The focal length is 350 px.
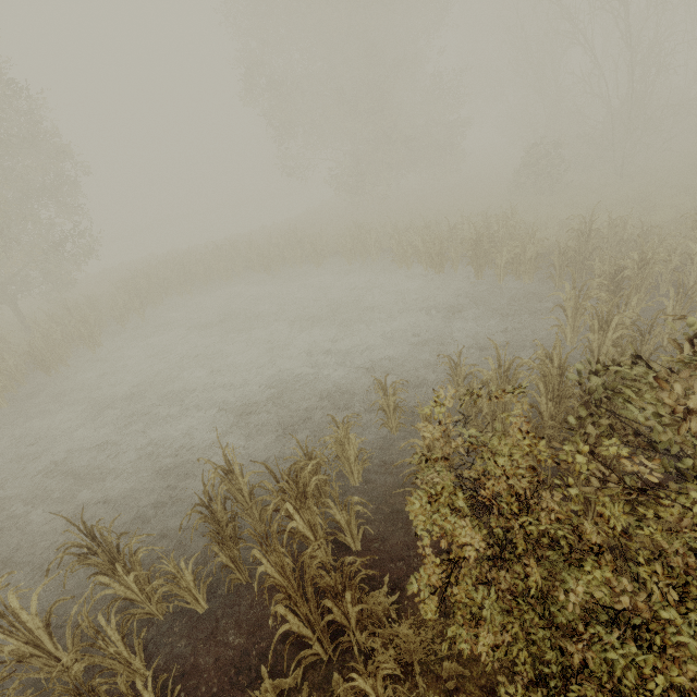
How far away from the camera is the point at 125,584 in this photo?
4551 mm

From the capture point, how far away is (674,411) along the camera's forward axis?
2.69 m

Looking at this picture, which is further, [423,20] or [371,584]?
[423,20]

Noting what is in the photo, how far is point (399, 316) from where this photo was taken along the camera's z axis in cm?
1189

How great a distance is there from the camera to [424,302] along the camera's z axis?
40.7ft

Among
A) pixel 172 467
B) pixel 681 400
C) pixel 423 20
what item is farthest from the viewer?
pixel 423 20

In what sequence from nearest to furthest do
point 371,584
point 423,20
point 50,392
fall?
point 371,584
point 50,392
point 423,20

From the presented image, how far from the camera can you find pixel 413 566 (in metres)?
4.92

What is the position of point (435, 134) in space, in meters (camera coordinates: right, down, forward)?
(6.63, -16.38, 26.67)

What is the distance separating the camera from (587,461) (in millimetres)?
4695

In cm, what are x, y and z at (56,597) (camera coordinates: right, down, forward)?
(-479, 407, 570)

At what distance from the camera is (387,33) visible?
25.2 meters

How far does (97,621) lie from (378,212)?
25356 millimetres

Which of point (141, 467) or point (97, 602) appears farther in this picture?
point (141, 467)

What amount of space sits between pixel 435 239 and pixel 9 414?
16142 millimetres

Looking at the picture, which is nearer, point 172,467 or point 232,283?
point 172,467

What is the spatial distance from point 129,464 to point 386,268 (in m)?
12.5

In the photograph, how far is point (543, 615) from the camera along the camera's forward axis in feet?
8.31

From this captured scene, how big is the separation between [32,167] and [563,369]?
68.7 feet

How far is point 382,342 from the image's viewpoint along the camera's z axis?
10617 mm

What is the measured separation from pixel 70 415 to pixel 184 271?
11623 mm
